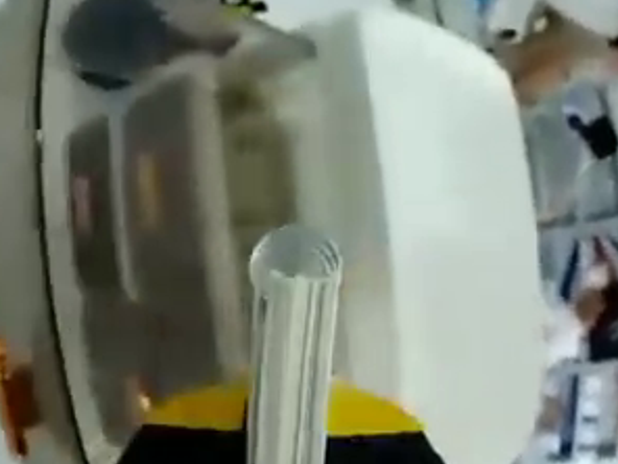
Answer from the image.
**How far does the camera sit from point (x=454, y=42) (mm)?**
I'd say 198 mm.

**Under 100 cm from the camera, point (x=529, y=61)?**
No.

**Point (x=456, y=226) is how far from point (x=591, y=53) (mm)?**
They're about 2125 mm apart.

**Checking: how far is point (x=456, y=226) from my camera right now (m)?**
The depth is 0.181 m.

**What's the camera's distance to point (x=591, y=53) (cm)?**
It's about 166.3 cm away.

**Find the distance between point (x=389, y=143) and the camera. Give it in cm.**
About 15.5 cm from the camera.

